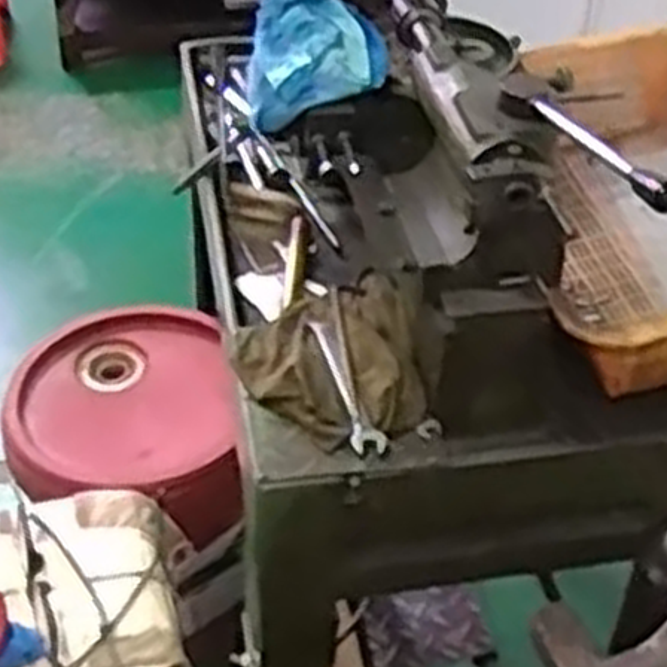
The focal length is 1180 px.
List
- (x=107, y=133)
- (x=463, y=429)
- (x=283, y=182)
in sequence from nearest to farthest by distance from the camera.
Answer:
(x=463, y=429) < (x=283, y=182) < (x=107, y=133)

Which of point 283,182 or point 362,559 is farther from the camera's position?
point 283,182

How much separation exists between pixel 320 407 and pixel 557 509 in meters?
0.21

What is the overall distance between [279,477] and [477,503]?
6.64 inches

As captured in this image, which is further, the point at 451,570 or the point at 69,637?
the point at 451,570

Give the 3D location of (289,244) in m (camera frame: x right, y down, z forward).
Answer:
(-0.042, -0.086, 1.139)

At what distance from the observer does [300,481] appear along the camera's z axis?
0.86m

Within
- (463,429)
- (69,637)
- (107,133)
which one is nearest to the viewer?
(69,637)

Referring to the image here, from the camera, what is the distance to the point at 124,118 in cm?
272.2

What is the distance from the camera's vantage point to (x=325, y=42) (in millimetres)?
977

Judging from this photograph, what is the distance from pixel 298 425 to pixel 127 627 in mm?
190

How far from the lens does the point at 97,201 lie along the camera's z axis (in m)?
2.50

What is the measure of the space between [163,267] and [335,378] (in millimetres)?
1429

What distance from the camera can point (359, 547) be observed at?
92.7cm

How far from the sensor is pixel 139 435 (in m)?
1.43

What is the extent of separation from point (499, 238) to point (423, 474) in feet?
0.60

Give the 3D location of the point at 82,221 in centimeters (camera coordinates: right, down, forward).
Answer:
(-52.0, -23.5, 246.3)

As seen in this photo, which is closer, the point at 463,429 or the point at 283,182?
the point at 463,429

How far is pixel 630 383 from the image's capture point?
0.94 meters

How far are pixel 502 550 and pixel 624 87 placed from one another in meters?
0.52

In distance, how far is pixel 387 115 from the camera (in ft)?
3.36

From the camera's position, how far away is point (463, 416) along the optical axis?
0.90 metres

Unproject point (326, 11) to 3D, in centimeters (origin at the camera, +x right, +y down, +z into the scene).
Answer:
(-0.6, -27.8, 99.7)
